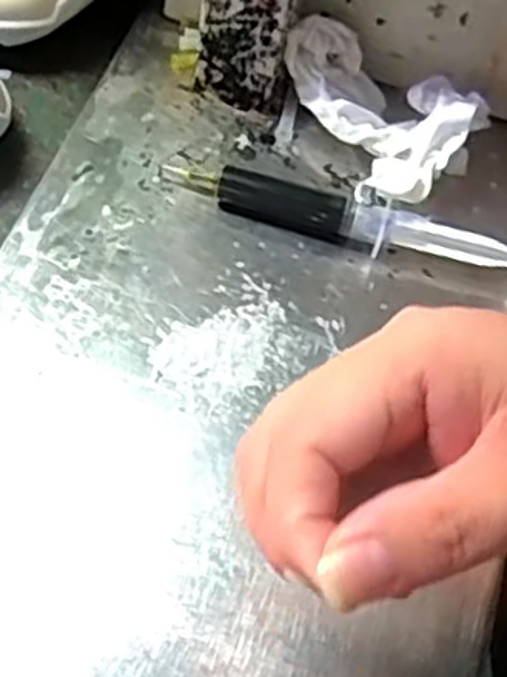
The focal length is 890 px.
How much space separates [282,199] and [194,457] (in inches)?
5.04

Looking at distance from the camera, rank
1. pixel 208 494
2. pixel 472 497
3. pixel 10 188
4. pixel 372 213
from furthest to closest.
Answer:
pixel 10 188
pixel 372 213
pixel 208 494
pixel 472 497

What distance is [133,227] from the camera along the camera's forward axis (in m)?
0.398

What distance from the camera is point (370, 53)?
17.61 inches

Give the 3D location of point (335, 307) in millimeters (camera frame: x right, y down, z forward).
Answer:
(35, -13, 389)

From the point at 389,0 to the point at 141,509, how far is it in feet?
0.854

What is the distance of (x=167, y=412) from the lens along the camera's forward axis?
0.353 meters

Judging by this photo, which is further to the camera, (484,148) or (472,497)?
(484,148)

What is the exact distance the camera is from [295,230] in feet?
1.335

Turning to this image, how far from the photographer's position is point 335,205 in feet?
1.306

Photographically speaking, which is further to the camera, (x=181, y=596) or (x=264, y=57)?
(x=264, y=57)

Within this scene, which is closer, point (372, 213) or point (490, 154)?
point (372, 213)

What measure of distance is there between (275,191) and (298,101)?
0.189 ft

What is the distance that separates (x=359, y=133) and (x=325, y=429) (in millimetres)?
247

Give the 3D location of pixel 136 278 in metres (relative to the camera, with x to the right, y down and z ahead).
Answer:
(-0.051, -0.026, 0.385)

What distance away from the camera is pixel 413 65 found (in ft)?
1.463

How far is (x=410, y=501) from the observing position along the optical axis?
0.202 m

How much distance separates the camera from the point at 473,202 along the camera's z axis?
43.0 centimetres

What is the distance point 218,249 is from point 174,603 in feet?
0.525

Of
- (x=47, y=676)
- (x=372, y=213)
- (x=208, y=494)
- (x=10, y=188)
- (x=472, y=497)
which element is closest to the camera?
(x=472, y=497)

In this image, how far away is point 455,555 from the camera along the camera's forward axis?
0.652 feet

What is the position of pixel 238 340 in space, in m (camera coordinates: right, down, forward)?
(-0.007, 0.001, 0.375)
